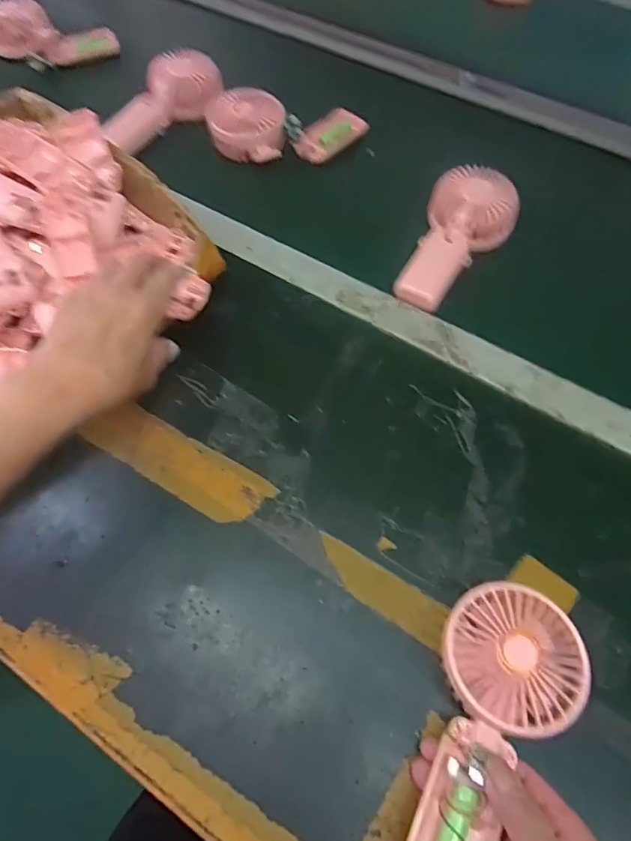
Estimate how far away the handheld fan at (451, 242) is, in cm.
53.0
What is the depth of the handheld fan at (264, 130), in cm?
63.5
